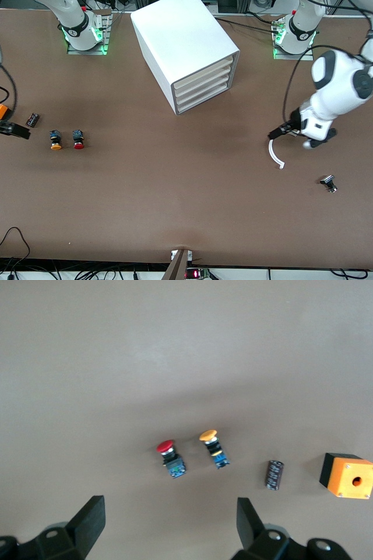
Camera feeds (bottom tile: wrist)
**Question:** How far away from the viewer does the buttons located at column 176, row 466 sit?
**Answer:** 486 mm.

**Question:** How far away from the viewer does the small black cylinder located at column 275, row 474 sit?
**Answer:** 495 mm.

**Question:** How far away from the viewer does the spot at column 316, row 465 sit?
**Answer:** 522 mm.

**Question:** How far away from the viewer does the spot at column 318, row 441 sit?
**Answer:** 509 mm.

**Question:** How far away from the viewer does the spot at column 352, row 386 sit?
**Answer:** 483 mm.

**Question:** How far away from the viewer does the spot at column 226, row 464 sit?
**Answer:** 516 mm.

